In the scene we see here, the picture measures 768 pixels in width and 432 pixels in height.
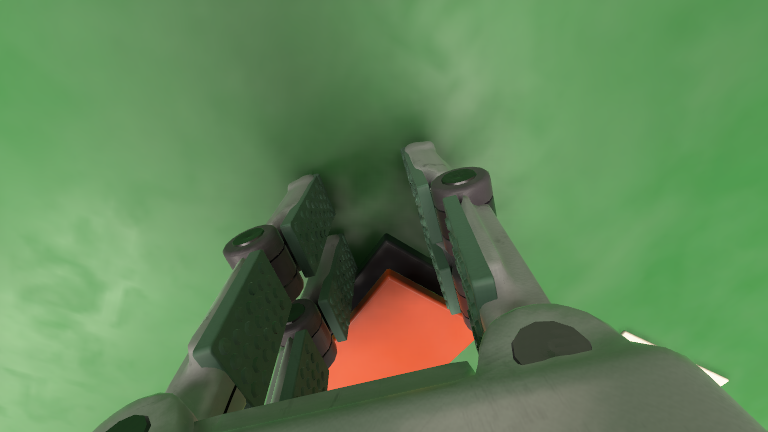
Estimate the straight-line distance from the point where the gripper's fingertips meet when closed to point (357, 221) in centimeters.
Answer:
2.1

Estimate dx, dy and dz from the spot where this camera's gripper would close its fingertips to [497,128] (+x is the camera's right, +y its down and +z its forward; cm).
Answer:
(4.8, -4.1, 0.1)

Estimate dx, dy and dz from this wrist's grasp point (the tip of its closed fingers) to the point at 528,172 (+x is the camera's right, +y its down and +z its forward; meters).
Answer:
(0.064, -0.025, 0.010)

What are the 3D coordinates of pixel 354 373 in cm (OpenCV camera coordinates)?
(-1.3, 6.9, 14.2)

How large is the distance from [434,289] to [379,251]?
0.111ft

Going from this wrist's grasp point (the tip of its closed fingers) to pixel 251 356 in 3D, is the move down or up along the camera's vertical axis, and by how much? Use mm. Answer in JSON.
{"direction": "down", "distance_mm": 22}

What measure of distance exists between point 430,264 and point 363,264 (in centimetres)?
3.1

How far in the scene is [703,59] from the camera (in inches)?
4.75

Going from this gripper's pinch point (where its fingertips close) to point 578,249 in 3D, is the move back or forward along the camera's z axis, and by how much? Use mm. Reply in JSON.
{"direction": "forward", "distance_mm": 28}

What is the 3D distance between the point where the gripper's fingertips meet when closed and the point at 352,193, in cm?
2.3

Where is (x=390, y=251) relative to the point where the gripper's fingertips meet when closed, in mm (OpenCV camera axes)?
(6, 10, 16)

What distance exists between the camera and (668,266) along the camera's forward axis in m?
0.162

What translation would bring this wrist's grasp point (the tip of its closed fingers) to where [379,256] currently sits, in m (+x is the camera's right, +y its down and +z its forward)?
(0.001, 0.012, 0.017)

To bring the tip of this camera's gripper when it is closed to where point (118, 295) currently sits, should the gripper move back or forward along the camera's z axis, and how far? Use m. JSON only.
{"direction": "forward", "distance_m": 0.033}

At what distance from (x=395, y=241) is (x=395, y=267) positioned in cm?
1.2

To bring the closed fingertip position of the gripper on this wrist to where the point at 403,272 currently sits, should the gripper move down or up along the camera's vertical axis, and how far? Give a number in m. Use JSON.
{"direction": "down", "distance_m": 0.020}

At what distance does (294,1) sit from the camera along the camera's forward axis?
0.110 metres

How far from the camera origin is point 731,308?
0.577 feet

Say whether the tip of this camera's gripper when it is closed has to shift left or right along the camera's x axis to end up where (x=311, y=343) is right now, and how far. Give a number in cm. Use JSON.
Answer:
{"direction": "left", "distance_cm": 2.0}

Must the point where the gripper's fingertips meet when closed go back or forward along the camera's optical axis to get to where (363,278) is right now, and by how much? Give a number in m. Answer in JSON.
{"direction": "forward", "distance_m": 0.022}
